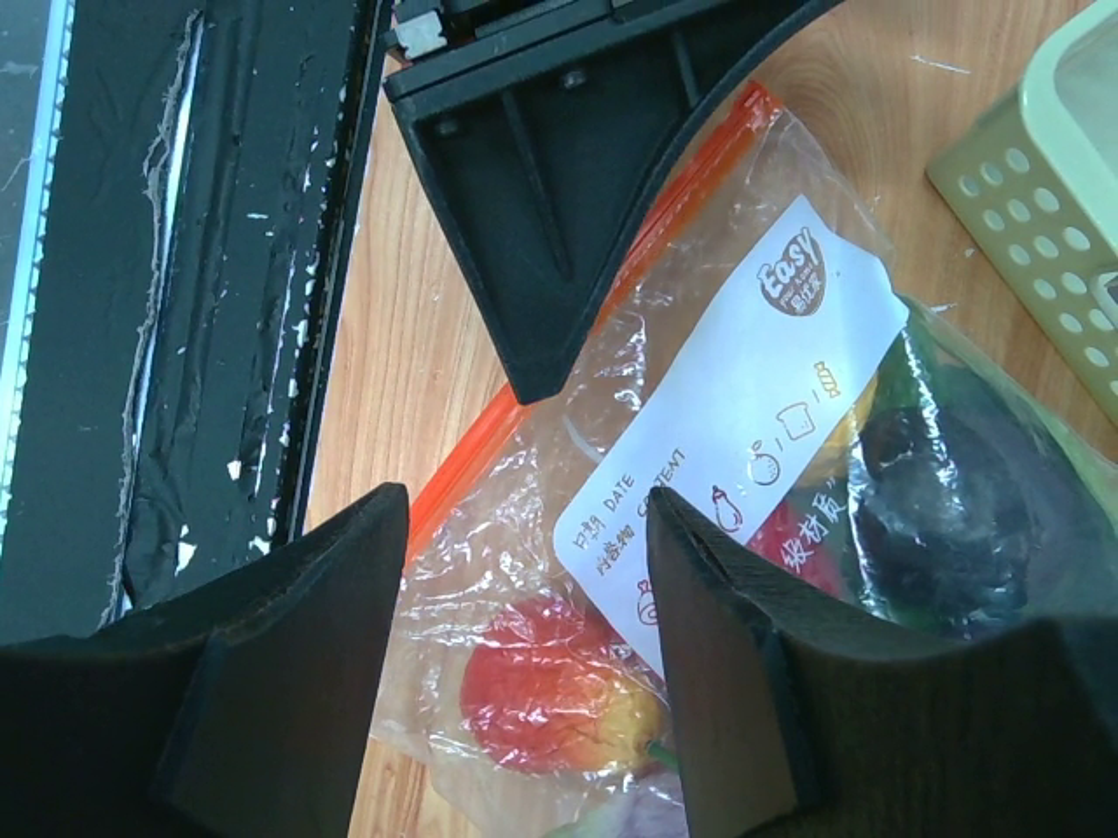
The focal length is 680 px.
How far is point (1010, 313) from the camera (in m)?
0.255
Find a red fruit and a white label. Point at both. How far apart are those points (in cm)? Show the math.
Red fruit: at (549, 702), depth ≈ 21.4 cm
White label: at (786, 348), depth ≈ 19.8 cm
Gap across the image ≈ 13.0 cm
Depth gap = 21.4 − 19.8 = 1.6 cm
Total distance = √(gap across the image² + depth gap²) = √(13.0² + 1.6²) = 13.1 cm
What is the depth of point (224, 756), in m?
0.067
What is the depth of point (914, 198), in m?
0.256
